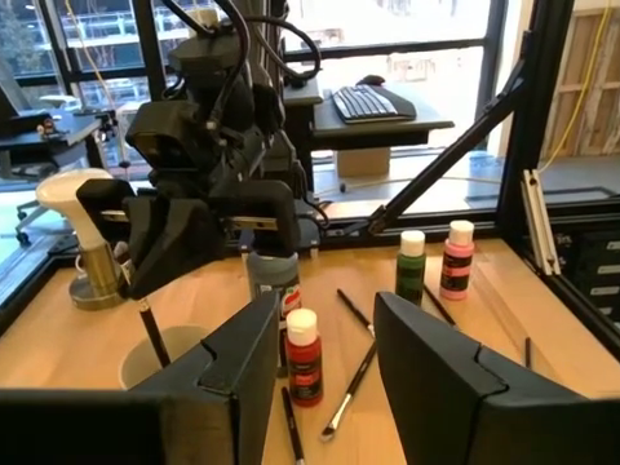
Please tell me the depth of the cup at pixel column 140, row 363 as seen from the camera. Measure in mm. 330 millimetres
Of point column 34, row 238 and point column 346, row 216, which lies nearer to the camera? point column 346, row 216
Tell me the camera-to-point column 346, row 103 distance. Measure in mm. 1204 millimetres
